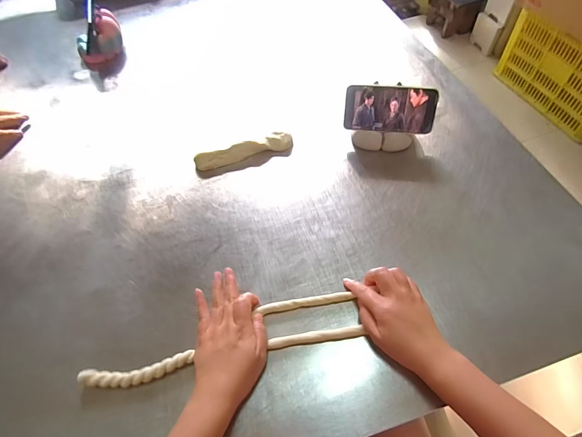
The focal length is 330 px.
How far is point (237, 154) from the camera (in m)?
0.570
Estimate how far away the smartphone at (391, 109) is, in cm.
55.5
